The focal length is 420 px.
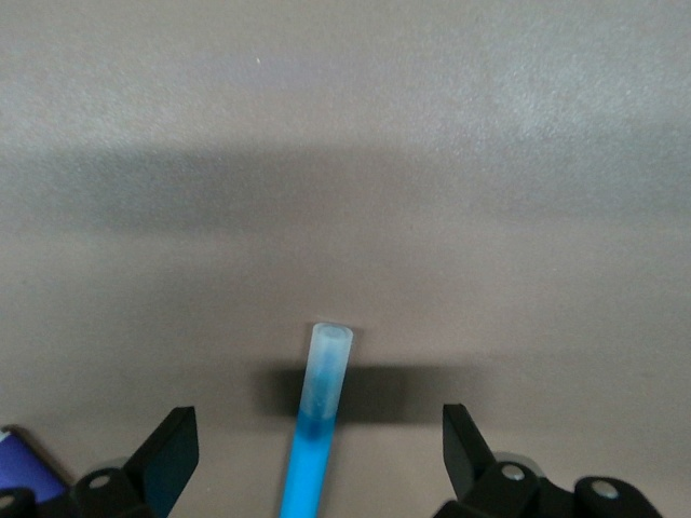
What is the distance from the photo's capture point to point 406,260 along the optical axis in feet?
0.494

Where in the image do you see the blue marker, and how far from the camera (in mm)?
(316, 432), 158 mm

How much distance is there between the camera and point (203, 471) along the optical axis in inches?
7.07

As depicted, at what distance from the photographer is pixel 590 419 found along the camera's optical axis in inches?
6.47

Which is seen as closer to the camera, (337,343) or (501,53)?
(501,53)

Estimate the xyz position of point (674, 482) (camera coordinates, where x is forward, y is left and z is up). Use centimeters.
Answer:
(17.0, -13.4, -9.1)

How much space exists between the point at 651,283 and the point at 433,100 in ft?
0.335

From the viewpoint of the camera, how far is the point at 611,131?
0.446 ft

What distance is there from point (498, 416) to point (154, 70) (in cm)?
17.8

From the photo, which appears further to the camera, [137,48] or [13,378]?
[13,378]

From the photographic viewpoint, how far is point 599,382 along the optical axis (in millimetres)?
160

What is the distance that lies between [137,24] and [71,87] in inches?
1.25

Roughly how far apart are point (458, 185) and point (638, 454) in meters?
0.134

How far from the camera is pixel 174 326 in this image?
162 millimetres

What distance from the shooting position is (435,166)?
0.464ft

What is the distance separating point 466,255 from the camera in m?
0.149

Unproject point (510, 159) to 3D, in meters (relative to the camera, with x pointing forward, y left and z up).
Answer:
(0.140, -0.054, 0.034)
